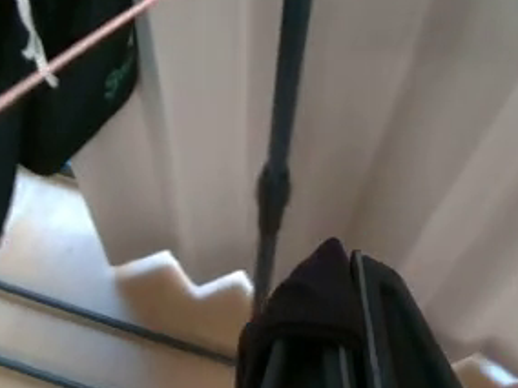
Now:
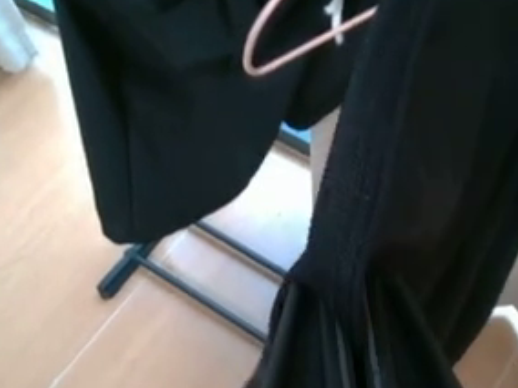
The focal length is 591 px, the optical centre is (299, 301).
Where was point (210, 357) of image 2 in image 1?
out of view
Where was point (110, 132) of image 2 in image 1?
out of view
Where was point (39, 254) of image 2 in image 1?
out of view
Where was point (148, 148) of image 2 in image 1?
out of view
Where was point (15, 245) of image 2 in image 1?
out of view
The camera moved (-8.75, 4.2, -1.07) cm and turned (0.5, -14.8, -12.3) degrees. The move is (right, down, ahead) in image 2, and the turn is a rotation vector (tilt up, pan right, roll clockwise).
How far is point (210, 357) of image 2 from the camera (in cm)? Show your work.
Match in image 1: out of view, so can't triangulate
Estimated depth ≈ 134.6 cm
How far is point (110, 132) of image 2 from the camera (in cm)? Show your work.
Match in image 1: out of view, so can't triangulate
Estimated depth ≈ 60.5 cm
